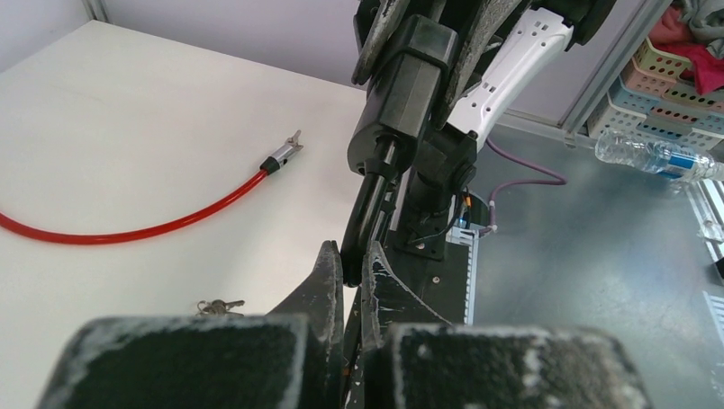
Q1. What's the depth to pixel x=303, y=36, in metres? Format: JSON
A1. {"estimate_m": 0.773}

Q2. Say which is nearer to the lens: pixel x=191, y=305 or pixel x=656, y=10. Format: JSON
A2. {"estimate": "pixel x=191, y=305"}

Q3. Check whether the distance from the camera to pixel x=629, y=315 is below 0.9 m. Format: JSON
A3. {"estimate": true}

Q4. distance camera pixel x=528, y=49
Use metres. Format: JSON
A4. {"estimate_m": 0.472}

